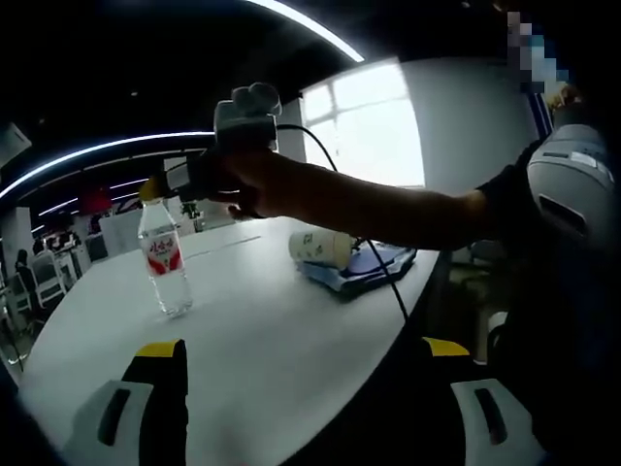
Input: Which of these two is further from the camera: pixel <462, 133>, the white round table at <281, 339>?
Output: pixel <462, 133>
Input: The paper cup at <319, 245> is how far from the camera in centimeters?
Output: 29.3cm
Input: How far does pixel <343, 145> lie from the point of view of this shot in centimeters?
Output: 262.5cm
